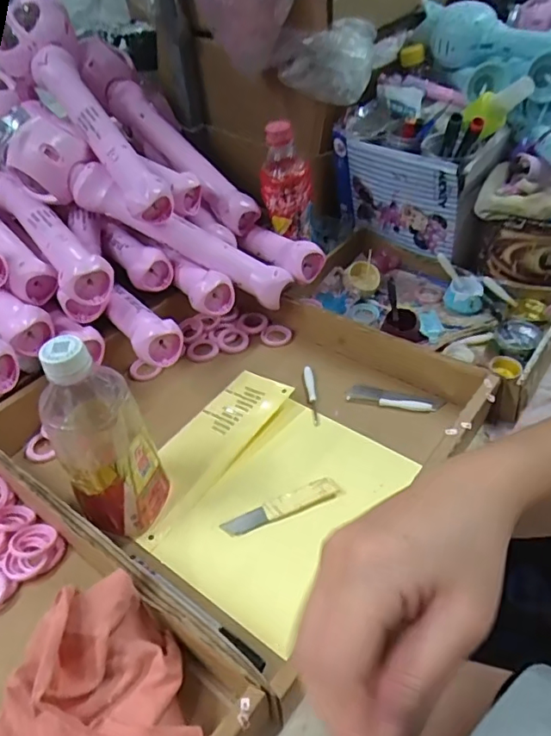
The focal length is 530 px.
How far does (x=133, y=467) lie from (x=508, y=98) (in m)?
0.527

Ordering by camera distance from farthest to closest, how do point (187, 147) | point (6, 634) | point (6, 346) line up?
point (187, 147) → point (6, 346) → point (6, 634)

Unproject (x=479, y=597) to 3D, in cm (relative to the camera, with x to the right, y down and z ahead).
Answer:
(7.6, 8.5, 19.9)

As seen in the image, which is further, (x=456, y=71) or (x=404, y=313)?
(x=456, y=71)

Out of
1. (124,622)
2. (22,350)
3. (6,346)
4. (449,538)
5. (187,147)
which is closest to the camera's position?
(449,538)

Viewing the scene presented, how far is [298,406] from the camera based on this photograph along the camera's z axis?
557 mm

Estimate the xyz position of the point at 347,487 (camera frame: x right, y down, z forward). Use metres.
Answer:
(0.065, 0.107, 0.480)

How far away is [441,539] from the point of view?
20.7 cm

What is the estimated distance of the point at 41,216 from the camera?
573 millimetres

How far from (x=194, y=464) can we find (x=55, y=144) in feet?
1.212

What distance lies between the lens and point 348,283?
0.671 m

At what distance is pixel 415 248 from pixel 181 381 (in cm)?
34.6

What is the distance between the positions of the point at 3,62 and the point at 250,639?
2.248 feet

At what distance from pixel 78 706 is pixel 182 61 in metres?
0.728

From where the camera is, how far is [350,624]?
0.191m

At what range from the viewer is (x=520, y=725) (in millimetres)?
382

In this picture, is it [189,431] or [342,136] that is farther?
[342,136]

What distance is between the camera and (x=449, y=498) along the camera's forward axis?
0.227m

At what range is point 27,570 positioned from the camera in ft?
1.422

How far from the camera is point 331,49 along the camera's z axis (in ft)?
1.915

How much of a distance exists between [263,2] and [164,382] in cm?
41.9

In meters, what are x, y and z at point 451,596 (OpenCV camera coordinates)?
(0.065, 0.084, 0.198)

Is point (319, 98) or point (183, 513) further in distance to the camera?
point (319, 98)
